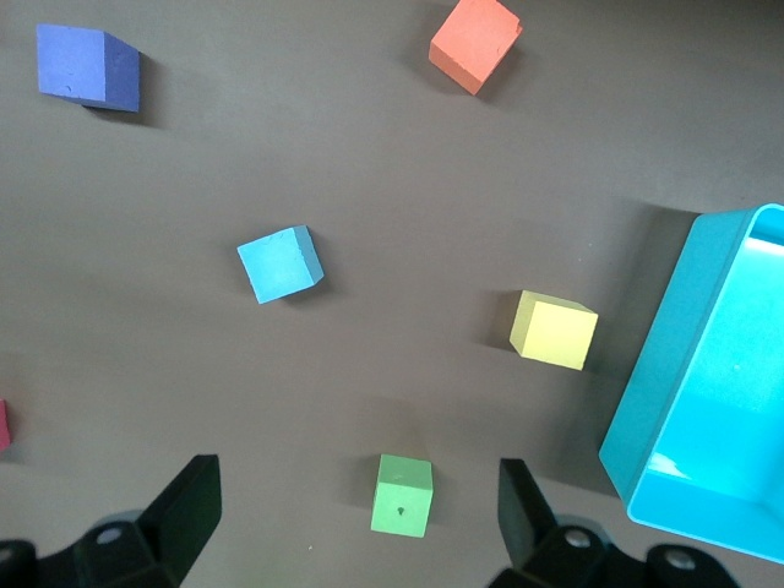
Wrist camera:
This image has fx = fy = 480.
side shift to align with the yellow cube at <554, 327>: right by 16.9 centimeters
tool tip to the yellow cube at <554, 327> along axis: 29.9 centimeters
